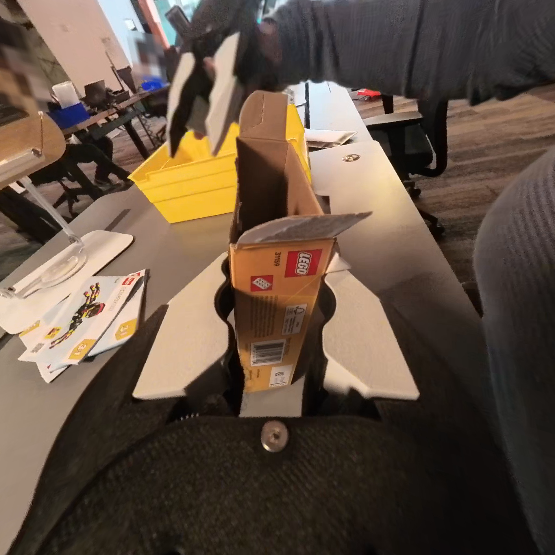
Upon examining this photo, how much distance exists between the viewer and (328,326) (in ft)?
0.271

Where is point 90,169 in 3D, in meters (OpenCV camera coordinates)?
(-3.071, -1.772, 3.821)

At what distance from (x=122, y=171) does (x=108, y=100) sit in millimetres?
742

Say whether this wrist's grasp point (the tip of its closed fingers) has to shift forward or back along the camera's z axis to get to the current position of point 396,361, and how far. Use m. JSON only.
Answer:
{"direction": "back", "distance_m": 0.081}

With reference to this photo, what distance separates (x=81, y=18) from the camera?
4.506 meters

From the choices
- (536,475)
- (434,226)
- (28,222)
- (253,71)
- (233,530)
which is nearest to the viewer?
(233,530)

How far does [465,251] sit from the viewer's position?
1118 mm

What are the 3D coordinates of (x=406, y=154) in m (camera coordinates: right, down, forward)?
(0.524, -0.499, 0.944)

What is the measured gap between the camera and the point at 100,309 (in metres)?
0.318

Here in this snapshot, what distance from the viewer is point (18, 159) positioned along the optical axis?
33.5 centimetres

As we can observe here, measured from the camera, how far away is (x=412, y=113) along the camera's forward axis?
0.816 m

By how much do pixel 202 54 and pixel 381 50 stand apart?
0.203 m

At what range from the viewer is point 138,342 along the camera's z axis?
3.00 inches

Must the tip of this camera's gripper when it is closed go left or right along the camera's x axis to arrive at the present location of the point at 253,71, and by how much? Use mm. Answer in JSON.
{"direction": "left", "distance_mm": 25}

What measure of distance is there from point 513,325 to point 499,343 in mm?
18

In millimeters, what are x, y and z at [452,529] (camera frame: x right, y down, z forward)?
(29, 42, 39)

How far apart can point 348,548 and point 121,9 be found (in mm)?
7603

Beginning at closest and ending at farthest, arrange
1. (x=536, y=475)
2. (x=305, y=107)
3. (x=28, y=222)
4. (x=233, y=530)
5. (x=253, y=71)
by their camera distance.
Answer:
(x=233, y=530)
(x=536, y=475)
(x=253, y=71)
(x=305, y=107)
(x=28, y=222)

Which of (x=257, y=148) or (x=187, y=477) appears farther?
(x=257, y=148)

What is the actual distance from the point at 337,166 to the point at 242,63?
1.027 feet

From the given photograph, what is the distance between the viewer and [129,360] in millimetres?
70

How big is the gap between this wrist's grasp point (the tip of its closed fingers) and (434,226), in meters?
1.342

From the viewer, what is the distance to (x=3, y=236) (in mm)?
2732

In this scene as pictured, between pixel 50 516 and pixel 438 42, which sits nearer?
pixel 50 516

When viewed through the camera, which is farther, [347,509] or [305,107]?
[305,107]

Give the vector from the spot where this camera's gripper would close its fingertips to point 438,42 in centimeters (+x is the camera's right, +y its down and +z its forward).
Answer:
(17.4, -23.9, 10.0)

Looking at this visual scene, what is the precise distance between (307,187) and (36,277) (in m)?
0.552
